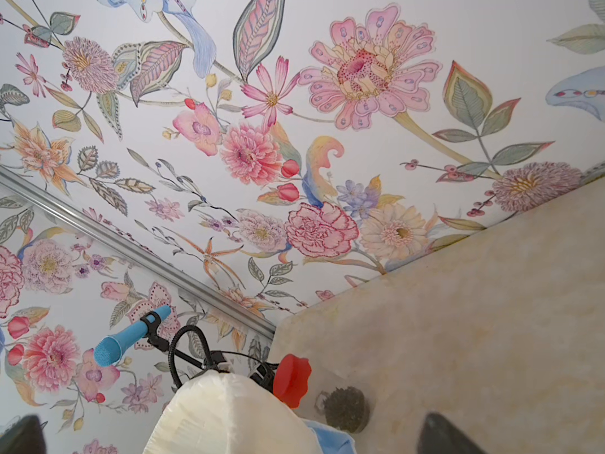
Prompt: How far into the scene is pixel (191, 305), counting from the camera? A rough figure will do.
Response: Around 1.01 meters.

Prompt: how far away is pixel (471, 423) from the camera in this shot
A rough figure will do.
Response: Around 0.48 meters.

Prompt: I'd like the distance from the camera to pixel (409, 29). A rough figure will do.
Response: Around 0.42 meters.

Prompt: Quick sanity check: pixel (508, 264) more than 0.2 meters out from the camera? True or false?
Response: True.

Prompt: What depth does the camera see pixel (558, 166) at? A rough figure will do.
Response: Around 0.51 meters.

